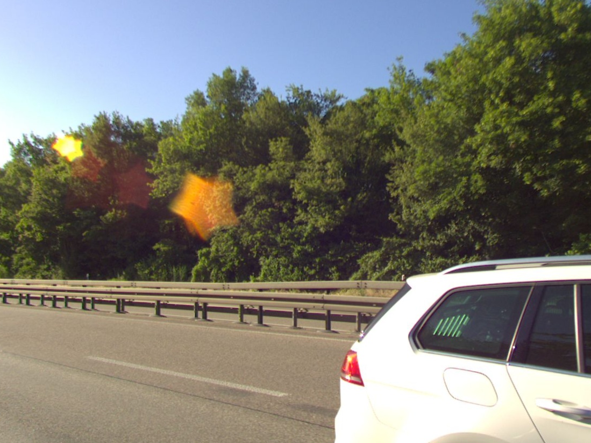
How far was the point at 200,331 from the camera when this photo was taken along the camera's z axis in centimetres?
1119

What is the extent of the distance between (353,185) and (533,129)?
1256cm

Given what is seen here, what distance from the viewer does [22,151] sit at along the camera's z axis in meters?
57.6

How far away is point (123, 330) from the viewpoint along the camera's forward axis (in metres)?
11.6

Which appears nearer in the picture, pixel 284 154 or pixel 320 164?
pixel 320 164

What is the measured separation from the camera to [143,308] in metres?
18.8

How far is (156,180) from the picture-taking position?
48419 millimetres

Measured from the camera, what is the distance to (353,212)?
101 ft

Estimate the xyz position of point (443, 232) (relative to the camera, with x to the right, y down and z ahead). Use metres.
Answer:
(7.37, 0.54, 26.82)

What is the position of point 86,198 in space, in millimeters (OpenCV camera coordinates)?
(-18260, -1921, 46806)

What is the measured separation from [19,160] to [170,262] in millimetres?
27713

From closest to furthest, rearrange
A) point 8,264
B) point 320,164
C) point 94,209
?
point 320,164
point 94,209
point 8,264

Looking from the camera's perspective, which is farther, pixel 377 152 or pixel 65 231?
pixel 65 231

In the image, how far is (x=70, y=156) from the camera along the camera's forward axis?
168 ft

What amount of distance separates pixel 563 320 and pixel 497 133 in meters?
22.6

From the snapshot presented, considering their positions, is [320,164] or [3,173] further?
[3,173]

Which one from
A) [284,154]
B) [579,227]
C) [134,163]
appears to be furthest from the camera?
[134,163]

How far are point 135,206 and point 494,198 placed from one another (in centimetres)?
3029

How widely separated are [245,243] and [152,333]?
79.1ft

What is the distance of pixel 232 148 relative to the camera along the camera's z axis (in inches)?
1742

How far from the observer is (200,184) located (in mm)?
43944

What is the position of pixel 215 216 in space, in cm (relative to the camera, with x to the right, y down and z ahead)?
(-553, -33, 3717)

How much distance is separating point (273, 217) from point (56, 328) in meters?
23.1
